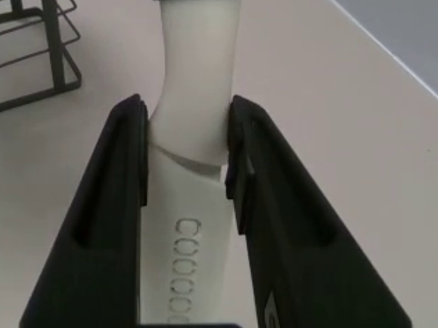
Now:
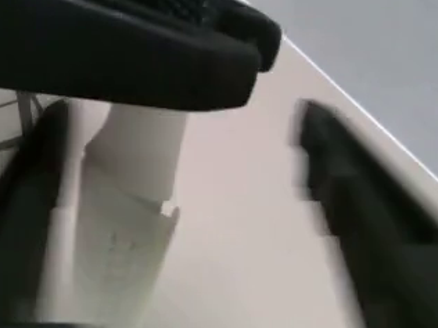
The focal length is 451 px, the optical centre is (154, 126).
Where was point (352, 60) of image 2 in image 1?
[397, 14]
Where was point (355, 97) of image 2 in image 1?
[399, 54]
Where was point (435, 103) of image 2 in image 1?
out of view
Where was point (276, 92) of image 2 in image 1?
[315, 47]
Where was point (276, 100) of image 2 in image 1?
[315, 55]
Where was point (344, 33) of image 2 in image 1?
out of view
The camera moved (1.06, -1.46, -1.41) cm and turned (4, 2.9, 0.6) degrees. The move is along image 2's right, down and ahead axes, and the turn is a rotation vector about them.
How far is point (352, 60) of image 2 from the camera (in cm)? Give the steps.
Match in image 1: (397, 14)
Lens distortion: small
Corrected for the turn = (397, 14) rotated by (-4, -2.9, -0.6) degrees = (364, 47)
Parallax in y = 47 - 60 = -13 px
Pixels from centre = 47 - 126 = -79 px
Depth = (focal length × move down - pixels from centre × move ahead) / parallax = (451 × (-1.46) - (-79) × (-1.41)) / (-13) = (-658.46 - 111.39) / (-13) = -769.85 / (-13) = 59.2 cm
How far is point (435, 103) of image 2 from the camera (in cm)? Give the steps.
Match in image 1: out of view, so can't triangulate
Depth ≈ 51.4 cm
